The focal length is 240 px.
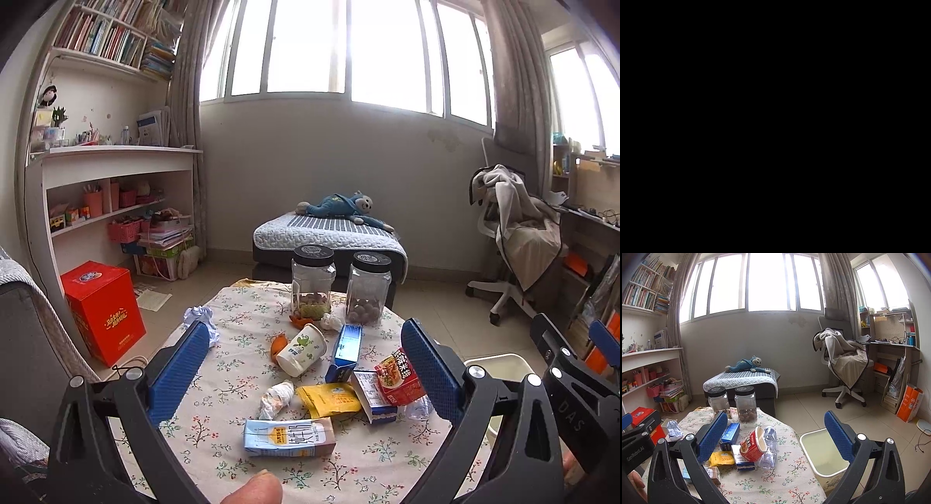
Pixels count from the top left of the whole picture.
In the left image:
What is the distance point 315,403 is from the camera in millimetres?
304

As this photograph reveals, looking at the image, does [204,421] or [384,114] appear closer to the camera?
[204,421]

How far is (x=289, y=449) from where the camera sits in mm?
228

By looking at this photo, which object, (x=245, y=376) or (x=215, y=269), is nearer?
(x=245, y=376)

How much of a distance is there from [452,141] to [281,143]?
106.9 centimetres

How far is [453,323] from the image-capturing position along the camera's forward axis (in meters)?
0.978

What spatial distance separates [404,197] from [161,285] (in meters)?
1.506

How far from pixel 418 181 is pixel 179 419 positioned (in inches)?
59.33

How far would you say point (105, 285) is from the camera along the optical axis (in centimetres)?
58.5

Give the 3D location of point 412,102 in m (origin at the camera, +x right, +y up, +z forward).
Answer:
(0.670, 0.958, 1.160)

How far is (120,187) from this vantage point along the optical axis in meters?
1.015

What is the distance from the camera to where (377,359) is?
1.449 feet

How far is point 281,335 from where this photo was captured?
48.2 centimetres

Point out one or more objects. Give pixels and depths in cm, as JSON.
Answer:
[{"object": "round table", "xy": [236, 310], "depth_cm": 58.6}, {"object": "blue box", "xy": [345, 351], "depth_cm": 39.0}, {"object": "small white box", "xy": [370, 396], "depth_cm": 32.0}, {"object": "crumpled tissue", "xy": [276, 396], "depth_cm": 32.2}, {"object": "milk carton", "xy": [289, 432], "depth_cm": 25.3}, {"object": "yellow packet", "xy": [334, 400], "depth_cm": 31.6}]

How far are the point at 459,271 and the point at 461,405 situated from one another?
5.502ft

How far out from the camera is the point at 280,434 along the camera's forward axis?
249 mm

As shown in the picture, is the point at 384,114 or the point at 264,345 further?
the point at 384,114

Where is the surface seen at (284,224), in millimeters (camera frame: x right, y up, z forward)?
(-83, 128, 950)
